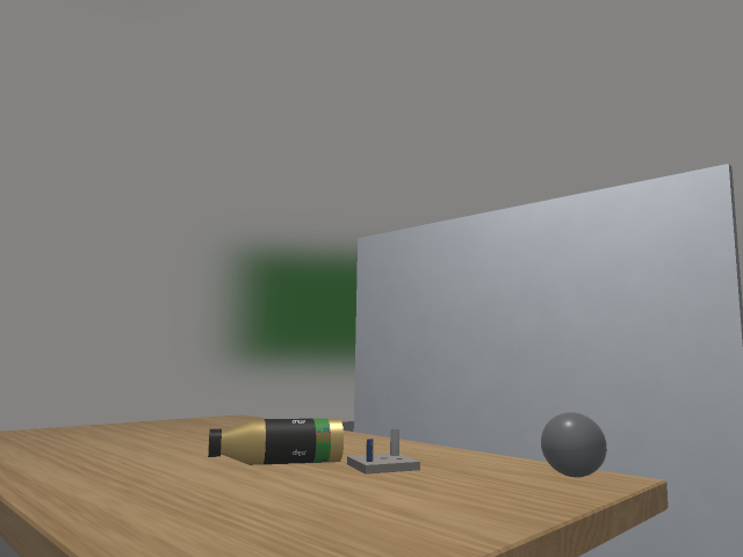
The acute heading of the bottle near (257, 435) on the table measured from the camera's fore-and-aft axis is 74 deg.
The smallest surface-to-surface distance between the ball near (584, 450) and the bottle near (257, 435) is 21.8 centimetres.
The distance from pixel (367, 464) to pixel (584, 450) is 22.3 centimetres.
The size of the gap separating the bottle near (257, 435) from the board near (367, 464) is 0.6 centimetres.
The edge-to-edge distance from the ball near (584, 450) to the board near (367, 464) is 13.2 centimetres.
